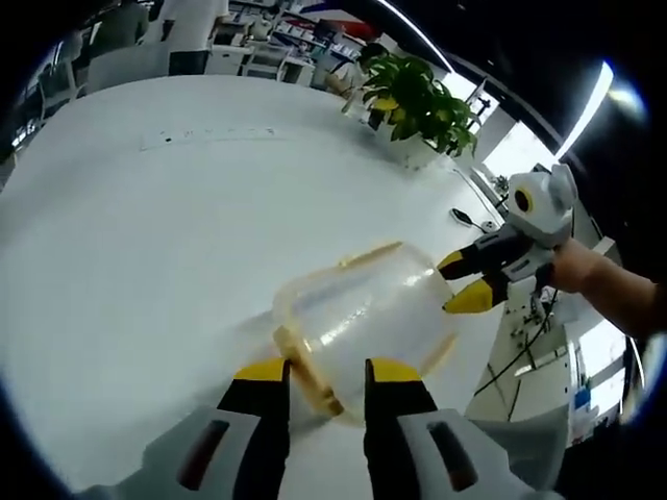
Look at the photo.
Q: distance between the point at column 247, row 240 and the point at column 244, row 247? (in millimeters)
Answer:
10 mm.
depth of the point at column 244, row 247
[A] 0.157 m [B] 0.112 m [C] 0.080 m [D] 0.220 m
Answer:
[D] 0.220 m
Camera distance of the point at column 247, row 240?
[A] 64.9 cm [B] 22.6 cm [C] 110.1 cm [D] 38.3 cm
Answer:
[B] 22.6 cm
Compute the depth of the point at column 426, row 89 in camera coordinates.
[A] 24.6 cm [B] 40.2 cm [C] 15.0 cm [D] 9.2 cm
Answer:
[B] 40.2 cm
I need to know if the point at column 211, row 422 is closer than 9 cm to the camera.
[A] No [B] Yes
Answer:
[B] Yes
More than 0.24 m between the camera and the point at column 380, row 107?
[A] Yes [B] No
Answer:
[A] Yes
